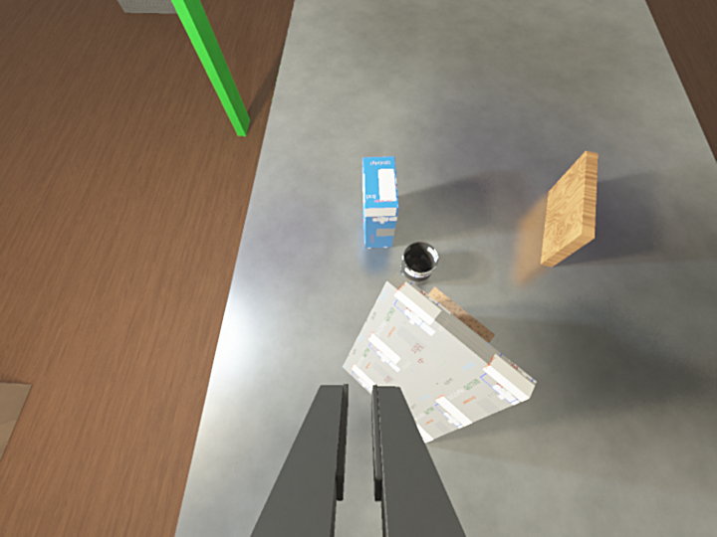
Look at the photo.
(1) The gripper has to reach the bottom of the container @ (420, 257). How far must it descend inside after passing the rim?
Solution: 5 centimetres
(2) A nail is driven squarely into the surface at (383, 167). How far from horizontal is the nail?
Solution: 90°
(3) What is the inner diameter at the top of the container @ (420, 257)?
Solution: 5 centimetres
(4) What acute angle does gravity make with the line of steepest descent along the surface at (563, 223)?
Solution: 0°
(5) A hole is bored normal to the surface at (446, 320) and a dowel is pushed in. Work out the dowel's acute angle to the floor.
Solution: 69°
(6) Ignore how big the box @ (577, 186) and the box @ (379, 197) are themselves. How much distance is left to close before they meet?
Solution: 25 centimetres
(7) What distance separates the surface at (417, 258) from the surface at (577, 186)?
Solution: 26 centimetres
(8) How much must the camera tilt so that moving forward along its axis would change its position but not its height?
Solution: 68°
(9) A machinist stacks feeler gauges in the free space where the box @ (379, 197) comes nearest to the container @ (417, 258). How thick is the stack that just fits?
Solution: 3 centimetres
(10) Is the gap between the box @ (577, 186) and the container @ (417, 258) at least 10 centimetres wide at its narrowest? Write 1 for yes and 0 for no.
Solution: 1
